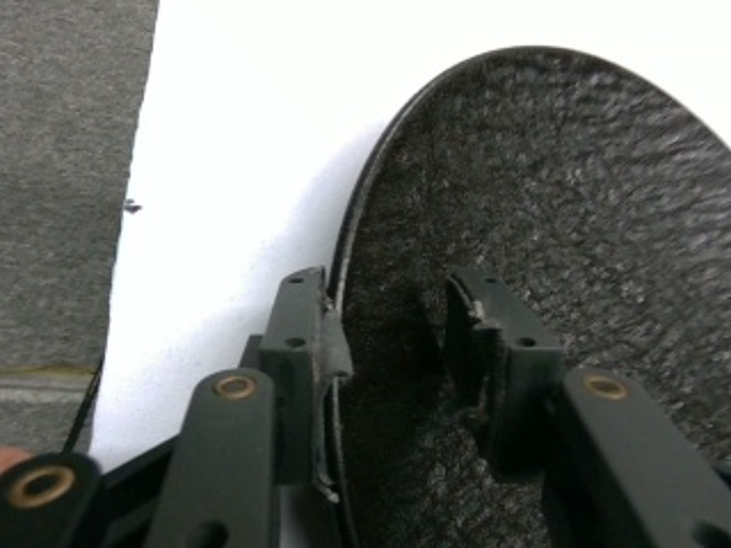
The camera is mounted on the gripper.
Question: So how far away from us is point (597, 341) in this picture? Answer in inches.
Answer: 5.3

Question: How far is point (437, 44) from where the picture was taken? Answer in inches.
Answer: 6.6

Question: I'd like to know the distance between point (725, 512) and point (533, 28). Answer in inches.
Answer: 7.6

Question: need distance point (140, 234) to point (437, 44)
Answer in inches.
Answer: 4.7

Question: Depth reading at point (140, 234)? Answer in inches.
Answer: 4.1

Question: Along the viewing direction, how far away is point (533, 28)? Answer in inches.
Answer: 7.7

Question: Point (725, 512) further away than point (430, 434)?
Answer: no

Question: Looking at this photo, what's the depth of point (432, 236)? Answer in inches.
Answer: 4.4

